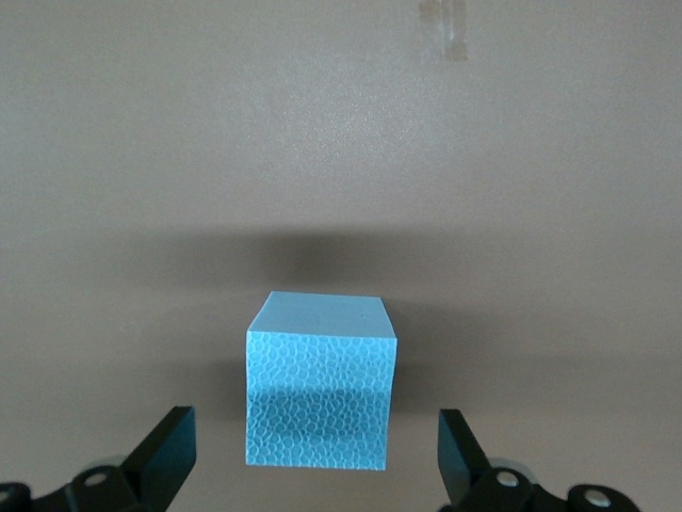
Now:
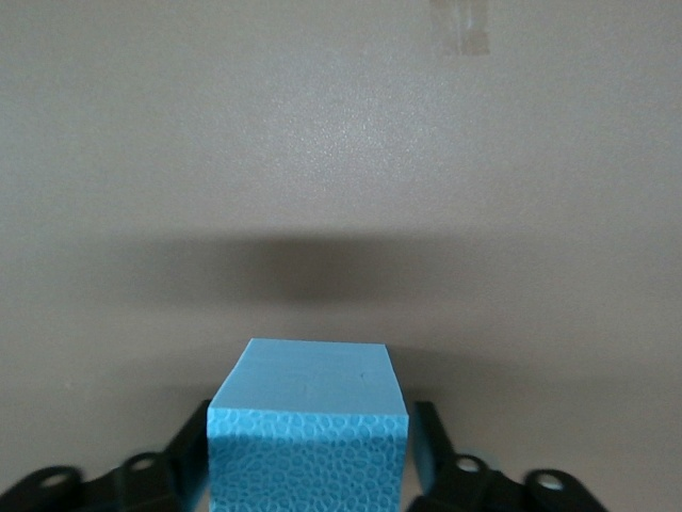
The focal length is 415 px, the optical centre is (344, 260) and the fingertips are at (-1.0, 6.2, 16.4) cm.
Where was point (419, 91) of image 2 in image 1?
[410, 90]
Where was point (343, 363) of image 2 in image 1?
[347, 310]
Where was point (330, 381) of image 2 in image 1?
[338, 318]
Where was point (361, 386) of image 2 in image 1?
[361, 322]
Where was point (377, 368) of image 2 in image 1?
[374, 311]
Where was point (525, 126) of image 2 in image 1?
[496, 119]
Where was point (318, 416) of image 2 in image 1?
[329, 337]
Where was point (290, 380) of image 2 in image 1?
[306, 317]
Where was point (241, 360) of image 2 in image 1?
[266, 304]
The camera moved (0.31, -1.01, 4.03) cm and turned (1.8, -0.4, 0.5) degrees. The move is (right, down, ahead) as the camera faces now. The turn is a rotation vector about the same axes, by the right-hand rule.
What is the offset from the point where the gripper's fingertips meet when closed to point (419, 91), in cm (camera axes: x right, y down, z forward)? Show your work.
Match in image 1: (410, 90)
Lens distortion: small
Corrected for the turn = (410, 90) rotated by (-1.8, 0.4, -0.5) degrees = (411, 104)
Disparity in y = 104 - 91 = 13 px
Pixels from centre = 104 - 260 = -156 px
Depth = (focal length × move down - pixels from centre × move ahead) / disparity = (415 × (-1.01) - (-156) × 4.03) / 13 = (-419.15 - (-628.68)) / 13 = 209.53 / 13 = 16.1 cm
Right of the camera = (x - centre x) × depth / focal length = (419 - 344) × 16.1 / 415 = 2.9 cm
Down from the camera = (y - centre y) × depth / focal length = (91 - 260) × 16.1 / 415 = -6.6 cm
From the fingertips = (right, down, depth) - fingertips = (2.9, -6.6, 16.1) - (-1.0, 6.2, 16.4) = (3.9, -12.8, -0.3) cm
Between the fingers? no
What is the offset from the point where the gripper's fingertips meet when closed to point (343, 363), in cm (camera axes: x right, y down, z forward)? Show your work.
Match in image 1: (347, 310)
Lens distortion: small
Corrected for the turn = (347, 310) rotated by (-1.8, 0.4, -0.5) degrees = (350, 323)
Disparity in y = 323 - 363 = -40 px
Pixels from centre = 323 - 260 = 63 px
Depth = (focal length × move down - pixels from centre × move ahead) / disparity = (415 × (-1.01) - 63 × 4.03) / (-40) = (-419.15 - 253.89) / (-40) = -673.04 / (-40) = 16.8 cm
Right of the camera = (x - centre x) × depth / focal length = (343 - 344) × 16.8 / 415 = 0.0 cm
Down from the camera = (y - centre y) × depth / focal length = (363 - 260) × 16.8 / 415 = 4.2 cm
From the fingertips = (right, down, depth) - fingertips = (0.0, 4.2, 16.8) - (-1.0, 6.2, 16.4) = (1.0, -2.0, 0.4) cm
Between the fingers? no
